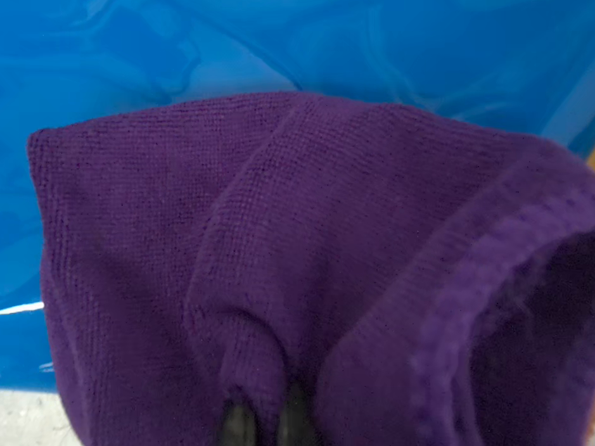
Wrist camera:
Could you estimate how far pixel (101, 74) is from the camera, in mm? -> approximately 132 mm
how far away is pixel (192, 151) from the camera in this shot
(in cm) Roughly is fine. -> approximately 11 cm
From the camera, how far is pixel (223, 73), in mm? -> approximately 135 mm
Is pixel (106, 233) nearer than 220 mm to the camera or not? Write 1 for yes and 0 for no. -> 1
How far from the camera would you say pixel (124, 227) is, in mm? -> approximately 109 mm
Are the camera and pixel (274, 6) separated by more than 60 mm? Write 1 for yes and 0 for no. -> 1
